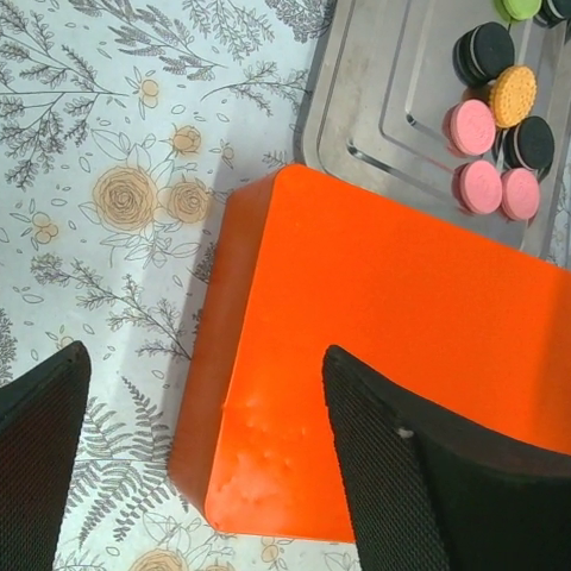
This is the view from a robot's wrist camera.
Prompt: The metal tray near (389, 88) vs the orange box near (484, 327), closer to tool tip? Answer in a sentence.
Response: For the metal tray near (389, 88) versus the orange box near (484, 327), the item nearer the tool tip is the orange box.

